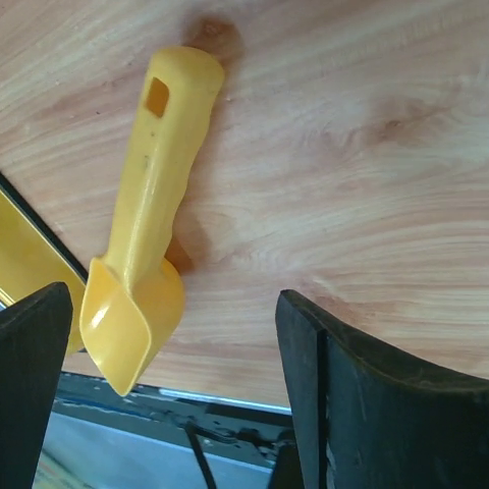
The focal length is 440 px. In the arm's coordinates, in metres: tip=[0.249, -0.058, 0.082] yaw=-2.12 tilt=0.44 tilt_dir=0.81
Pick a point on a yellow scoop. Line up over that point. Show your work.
Yellow scoop: at (134, 289)
Spot straight below the gripper: (243, 180)
Gap right in the image ≈ -0.036 m
Gap up in the image ≈ -0.047 m
Image right, in the arm's axes = (cos(yaw), sin(yaw)) = (cos(-2.12), sin(-2.12)) = (-0.522, -0.853)
Image up, in the arm's axes = (-sin(yaw), cos(yaw)) = (0.853, -0.522)
Move = gap right × image right + gap up × image up = -0.036 × (-0.522, -0.853) + (-0.047) × (0.853, -0.522) = (-0.021, 0.055) m
New position = tip + move = (0.249, -0.058) + (-0.021, 0.055) = (0.228, -0.003) m
Distance to move = √((-0.021)² + 0.055²) = 0.059 m
Lined up before moving (within 0.02 m)? 0.059 ≥ 0.02, so no
